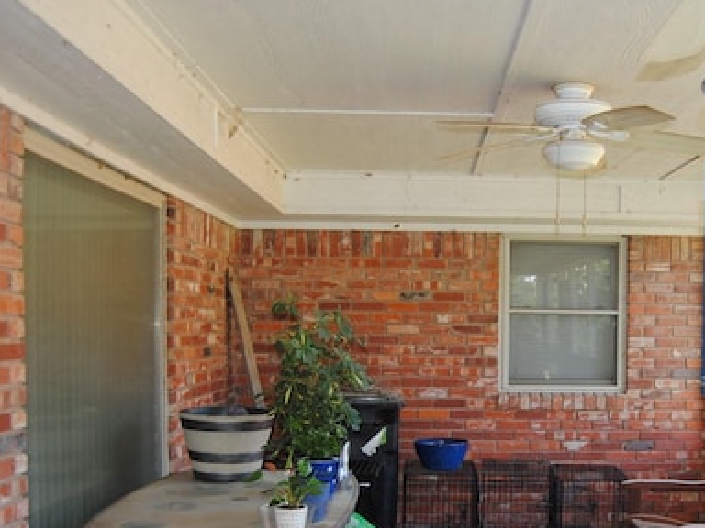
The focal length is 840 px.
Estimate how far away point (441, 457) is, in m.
5.371
